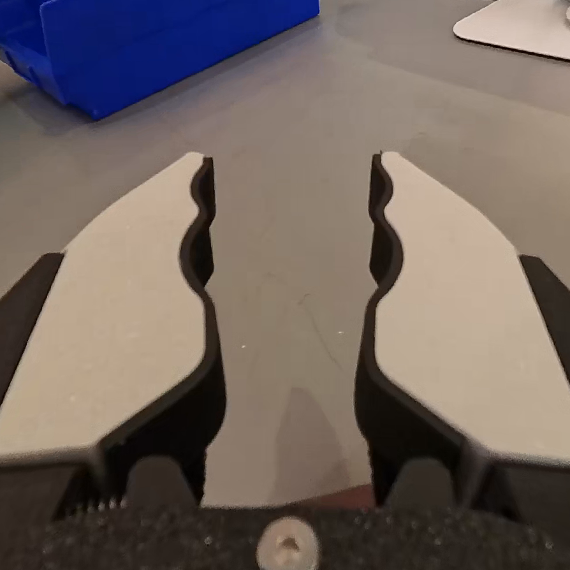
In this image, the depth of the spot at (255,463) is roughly 19.5 centimetres.
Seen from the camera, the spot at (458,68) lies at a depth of 36.5 centimetres.
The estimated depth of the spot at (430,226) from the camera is 9.8 centimetres.
